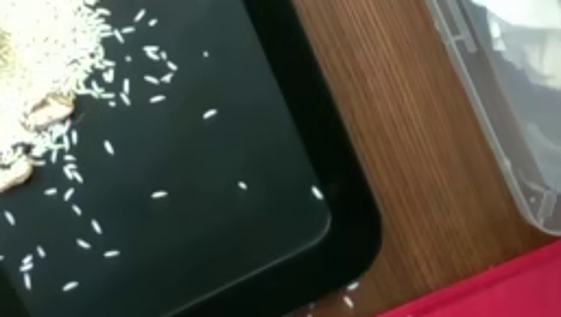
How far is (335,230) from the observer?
34.5cm

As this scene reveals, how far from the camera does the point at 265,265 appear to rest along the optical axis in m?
0.34

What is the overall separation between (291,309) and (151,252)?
0.07 meters

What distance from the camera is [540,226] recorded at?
369 millimetres

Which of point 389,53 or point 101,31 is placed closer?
point 101,31

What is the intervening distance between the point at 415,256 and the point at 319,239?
5.3 cm

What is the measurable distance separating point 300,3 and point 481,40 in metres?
0.09

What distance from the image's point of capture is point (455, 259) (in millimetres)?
369

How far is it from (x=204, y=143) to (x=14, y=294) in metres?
0.11

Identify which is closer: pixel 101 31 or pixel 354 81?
pixel 101 31

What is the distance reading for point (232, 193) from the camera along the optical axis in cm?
33.6

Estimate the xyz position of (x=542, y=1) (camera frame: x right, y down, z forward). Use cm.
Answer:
(11.1, -6.7, 30.7)

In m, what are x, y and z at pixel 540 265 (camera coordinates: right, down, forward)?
(0.136, 0.056, 0.379)

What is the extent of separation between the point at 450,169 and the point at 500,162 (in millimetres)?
27

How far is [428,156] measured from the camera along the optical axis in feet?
1.19

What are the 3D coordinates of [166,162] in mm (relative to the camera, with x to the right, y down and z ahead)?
(-53, 2, 327)

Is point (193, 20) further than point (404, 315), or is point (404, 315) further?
point (404, 315)

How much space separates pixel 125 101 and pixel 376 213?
12.4 centimetres

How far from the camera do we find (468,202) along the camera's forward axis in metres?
0.37

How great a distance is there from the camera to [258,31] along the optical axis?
33.0cm

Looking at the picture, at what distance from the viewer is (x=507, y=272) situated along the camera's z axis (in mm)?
373
